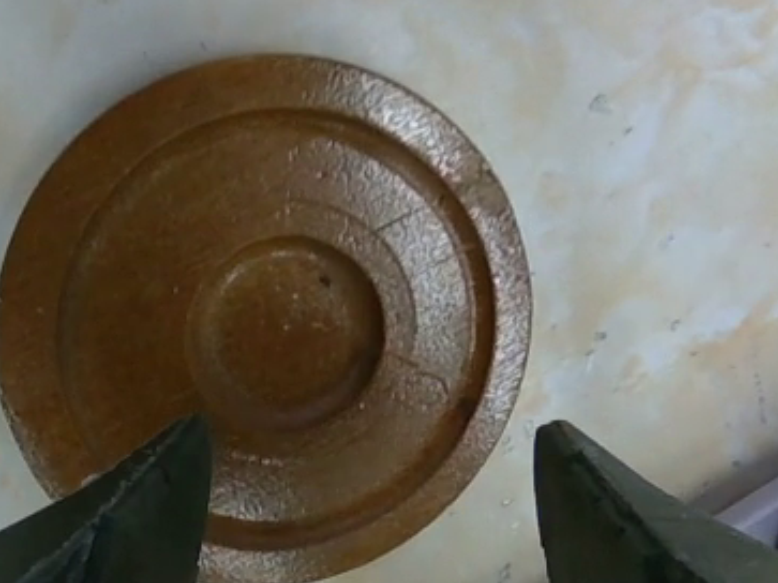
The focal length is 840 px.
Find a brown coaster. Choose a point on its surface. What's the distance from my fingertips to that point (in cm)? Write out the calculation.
Where the fingertips would meet: at (374, 443), depth ≈ 14.9 cm
Brown coaster: at (275, 249), depth ≈ 16.8 cm
Ahead = object depth − fingertip depth = 16.8 − 14.9 = 1.9 cm
Right of the fingertips ≈ -2.0 cm
Down from the fingertips ≈ -3.6 cm
Distance = √(ahead² + right² + down²) = √(1.9² + (-2.0)² + (-3.6)²) = 4.5 cm
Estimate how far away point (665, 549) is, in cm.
8.7
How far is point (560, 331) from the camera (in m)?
0.200
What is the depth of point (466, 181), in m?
0.176
